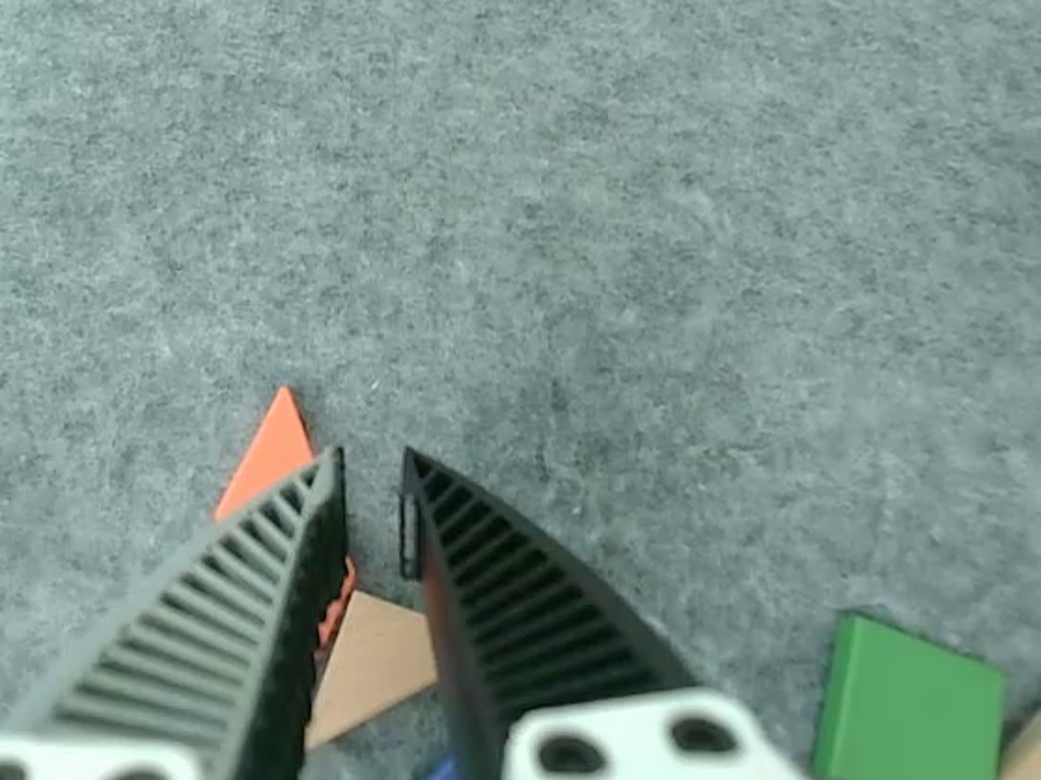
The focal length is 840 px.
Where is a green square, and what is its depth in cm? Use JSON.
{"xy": [907, 719], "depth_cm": 18.4}
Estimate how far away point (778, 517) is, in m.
0.206
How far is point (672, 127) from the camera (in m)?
0.250
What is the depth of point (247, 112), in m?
0.238
